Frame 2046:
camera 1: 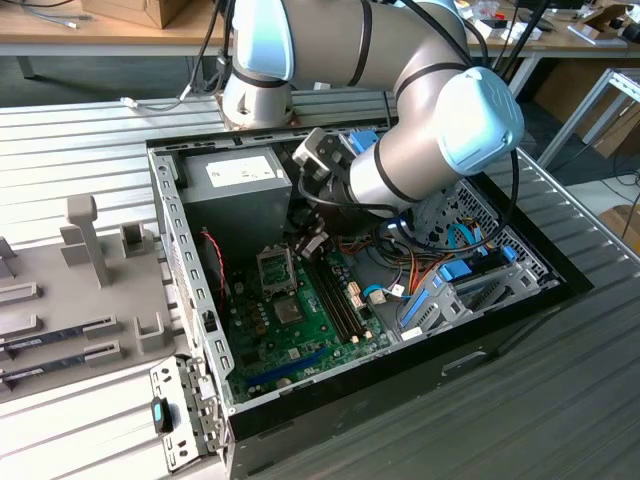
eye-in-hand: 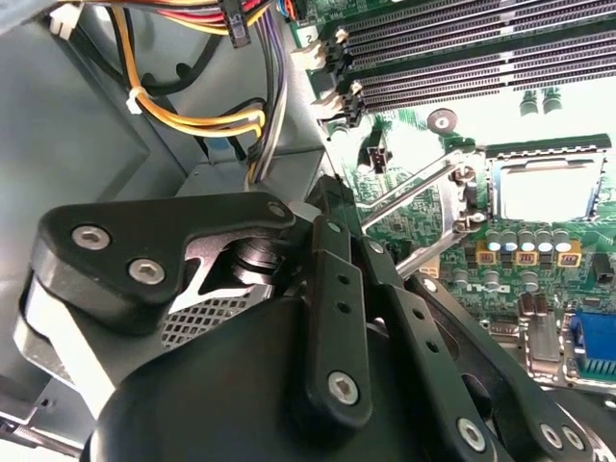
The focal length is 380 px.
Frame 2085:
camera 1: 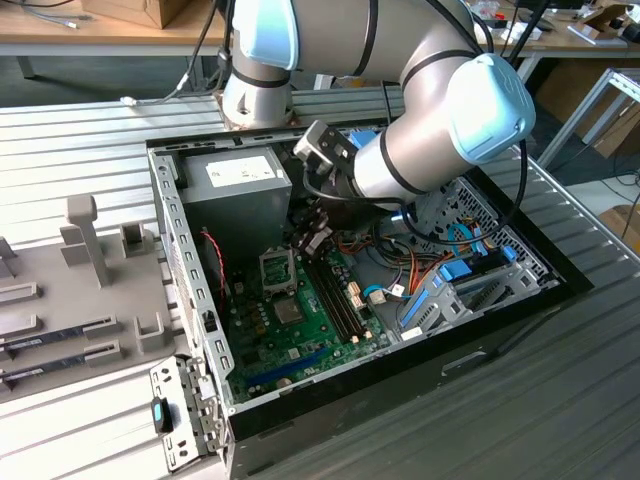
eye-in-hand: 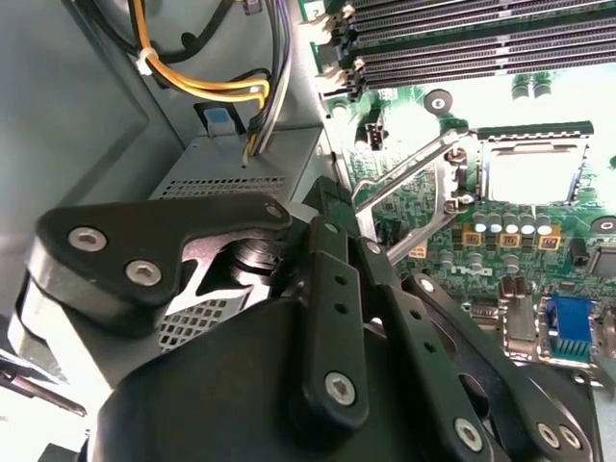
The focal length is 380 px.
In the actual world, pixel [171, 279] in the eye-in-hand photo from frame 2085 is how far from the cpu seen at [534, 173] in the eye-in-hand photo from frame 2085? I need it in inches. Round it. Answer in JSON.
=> {"result_in": 6}
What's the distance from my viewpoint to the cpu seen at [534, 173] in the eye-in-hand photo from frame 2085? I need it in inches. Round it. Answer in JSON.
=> {"result_in": 6}
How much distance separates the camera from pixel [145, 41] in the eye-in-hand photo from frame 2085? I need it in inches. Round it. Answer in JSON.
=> {"result_in": 5}
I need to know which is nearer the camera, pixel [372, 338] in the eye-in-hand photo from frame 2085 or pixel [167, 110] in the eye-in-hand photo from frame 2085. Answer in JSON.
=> {"result": "pixel [372, 338] in the eye-in-hand photo from frame 2085"}
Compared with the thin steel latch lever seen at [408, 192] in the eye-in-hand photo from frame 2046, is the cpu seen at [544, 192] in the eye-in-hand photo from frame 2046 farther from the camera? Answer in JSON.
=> {"result": false}
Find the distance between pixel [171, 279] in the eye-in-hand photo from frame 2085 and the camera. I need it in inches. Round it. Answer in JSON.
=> {"result_in": 3}
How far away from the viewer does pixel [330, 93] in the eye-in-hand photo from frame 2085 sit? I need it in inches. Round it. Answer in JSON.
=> {"result_in": 6}
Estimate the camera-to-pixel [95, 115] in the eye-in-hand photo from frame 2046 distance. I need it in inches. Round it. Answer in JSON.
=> {"result_in": 7}
